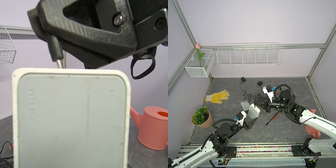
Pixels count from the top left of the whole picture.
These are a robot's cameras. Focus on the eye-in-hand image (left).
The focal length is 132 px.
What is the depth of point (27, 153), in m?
0.080
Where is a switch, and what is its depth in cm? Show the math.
Pixel: (71, 135)
Edge pixels: (13, 142), (128, 142)
Size in pixels = 128 - 13 = 115 px
Actual size ≈ 7.1 cm
Distance = focal length * actual size / size in pixels = 132 * 7.1 / 115 = 8.1 cm
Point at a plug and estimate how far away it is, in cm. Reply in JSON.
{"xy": [56, 50], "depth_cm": 8.6}
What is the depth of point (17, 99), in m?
0.076
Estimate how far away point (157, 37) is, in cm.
10.2
